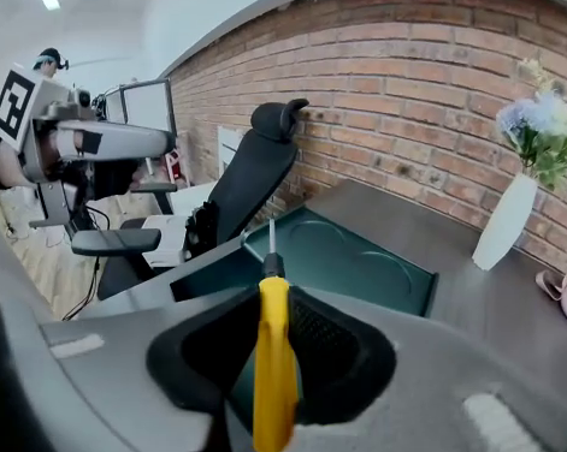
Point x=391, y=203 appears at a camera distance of 19.8 in.
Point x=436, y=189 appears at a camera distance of 17.5 in.
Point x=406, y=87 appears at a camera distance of 14.5 in.
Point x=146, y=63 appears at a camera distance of 68.1 in.
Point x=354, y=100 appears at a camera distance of 19.3 in.
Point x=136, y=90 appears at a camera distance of 34.5 in.
